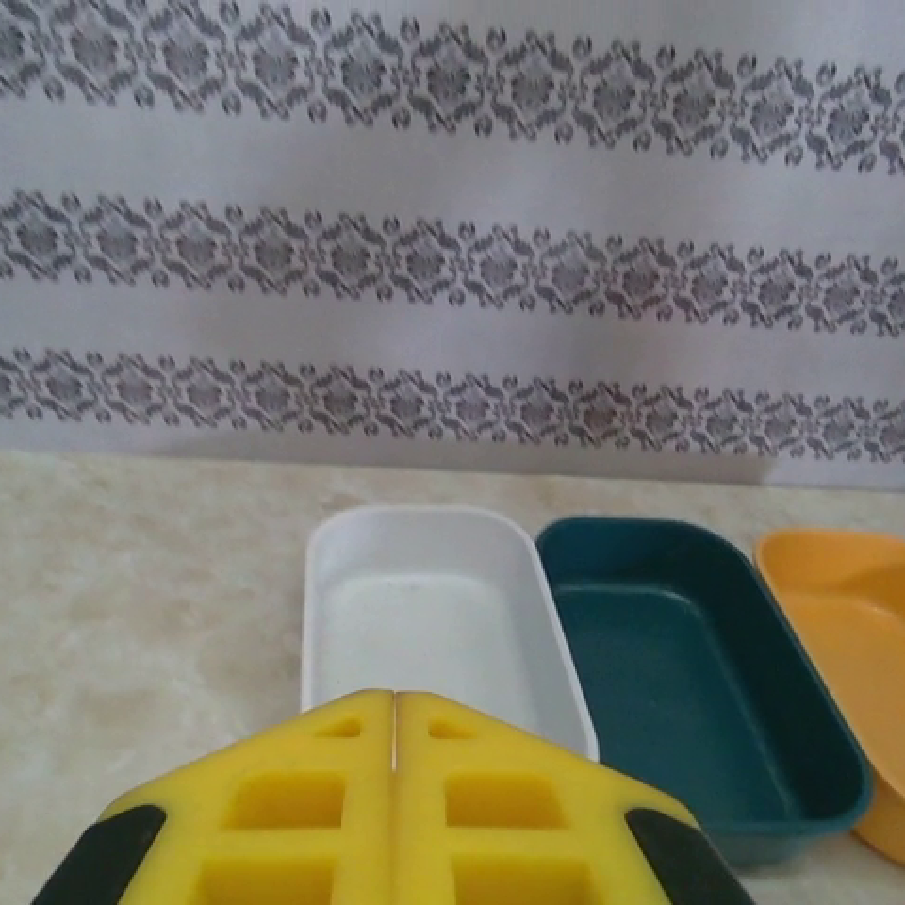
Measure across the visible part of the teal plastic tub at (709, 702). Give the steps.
True span ~ 24.7 cm
Edge pixels: (595, 517), (787, 854)
Span in pixels = sqrt((787 - 595)**2 + (854 - 517)**2) = 388 px
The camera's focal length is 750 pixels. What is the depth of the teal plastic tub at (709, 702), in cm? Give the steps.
Depth = focal length * true span / span in pixels = 750 * 24.7 / 388 = 47.7 cm
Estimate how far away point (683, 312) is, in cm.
62.8
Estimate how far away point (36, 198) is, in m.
0.55
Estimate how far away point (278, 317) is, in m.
0.61
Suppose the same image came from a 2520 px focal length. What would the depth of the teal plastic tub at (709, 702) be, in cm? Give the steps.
Depth = focal length * true span / span in pixels = 2520 * 24.7 / 388 = 160.4 cm
